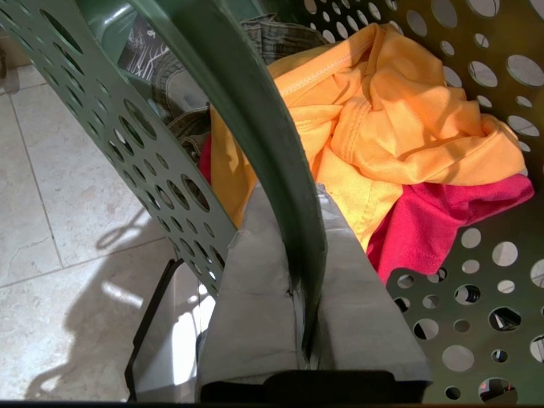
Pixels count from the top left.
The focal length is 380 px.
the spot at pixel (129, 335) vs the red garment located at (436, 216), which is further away spot at pixel (129, 335)
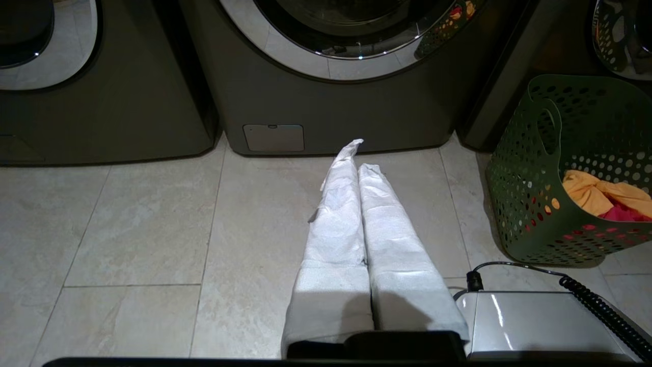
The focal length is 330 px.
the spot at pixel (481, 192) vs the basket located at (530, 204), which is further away spot at pixel (481, 192)
